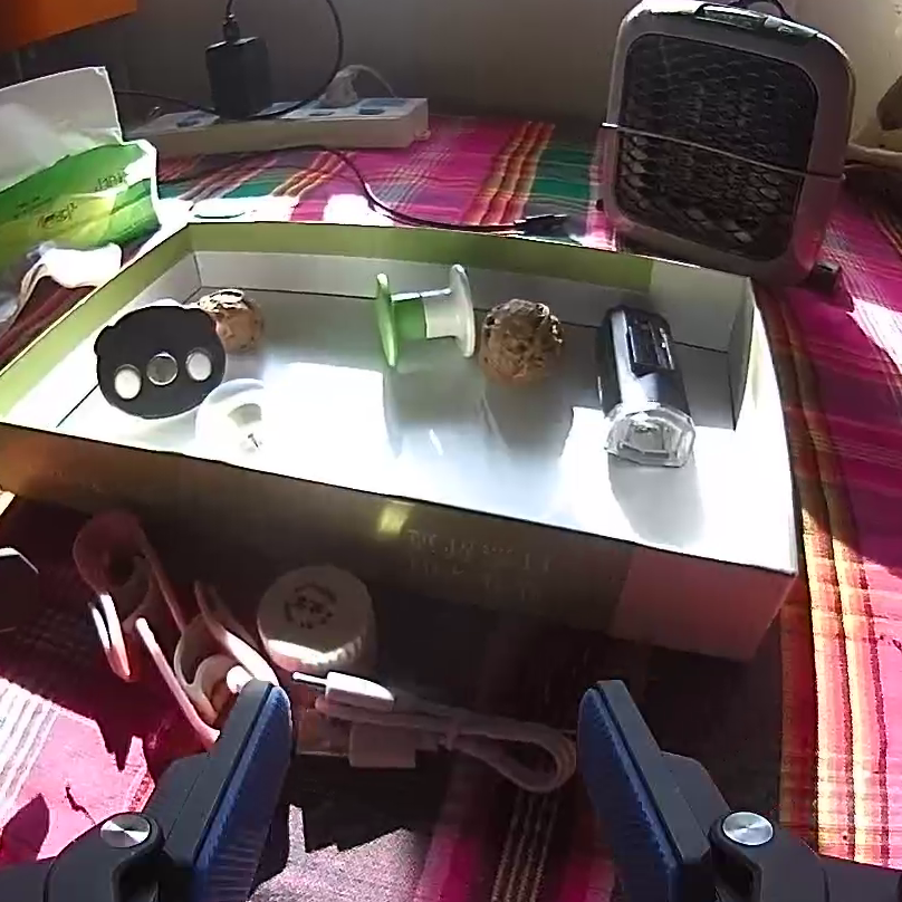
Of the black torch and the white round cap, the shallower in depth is the white round cap.
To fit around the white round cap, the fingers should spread 3 centimetres.
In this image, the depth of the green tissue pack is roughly 34 centimetres.
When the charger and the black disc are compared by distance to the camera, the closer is the black disc.
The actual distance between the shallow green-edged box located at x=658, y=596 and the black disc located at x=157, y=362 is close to 17 centimetres.
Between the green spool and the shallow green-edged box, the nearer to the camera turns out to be the shallow green-edged box.
